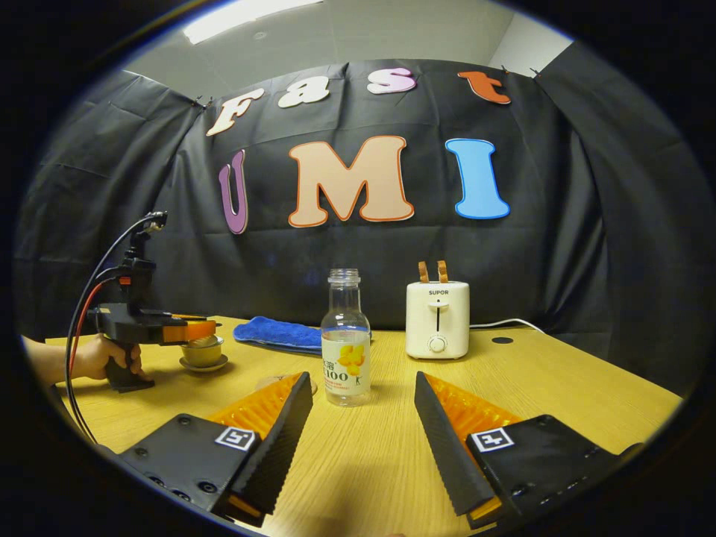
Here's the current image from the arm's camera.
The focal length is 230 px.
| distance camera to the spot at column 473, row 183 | 52.5 cm |
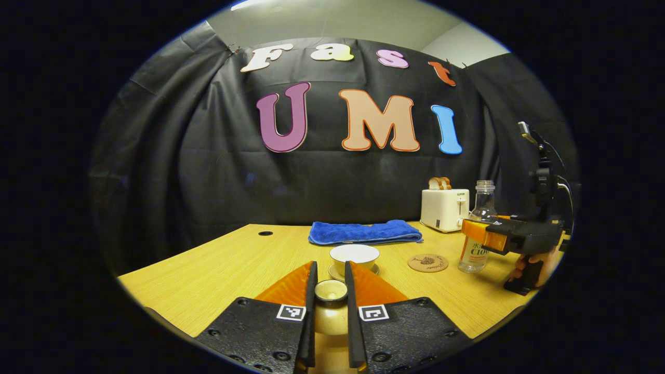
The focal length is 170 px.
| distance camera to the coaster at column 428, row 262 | 28.5 cm |
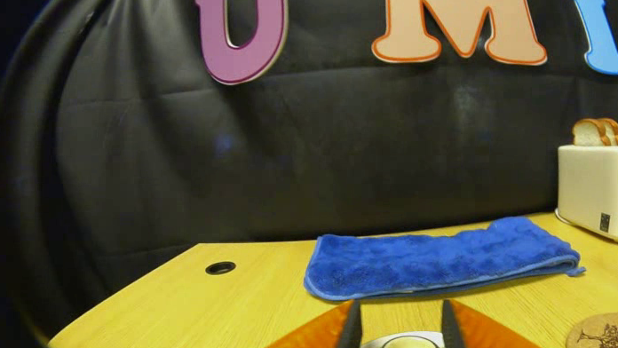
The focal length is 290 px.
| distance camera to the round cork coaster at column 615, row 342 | 7.8 cm |
